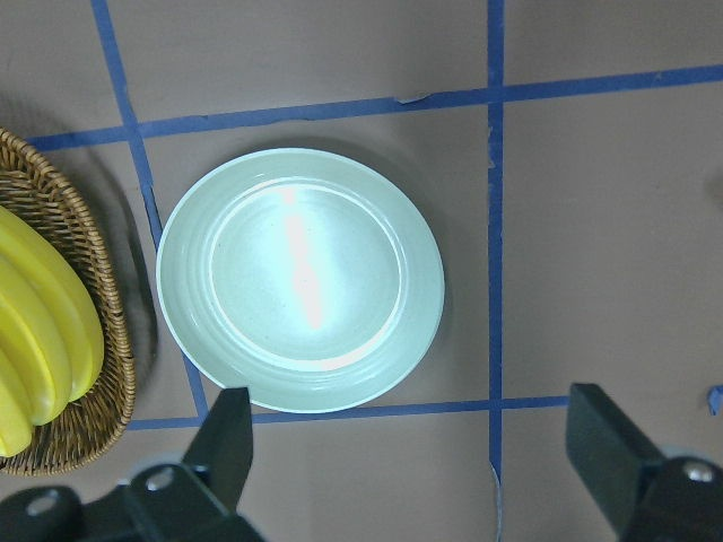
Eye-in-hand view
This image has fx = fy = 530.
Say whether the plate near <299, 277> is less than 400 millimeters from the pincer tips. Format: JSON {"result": true}
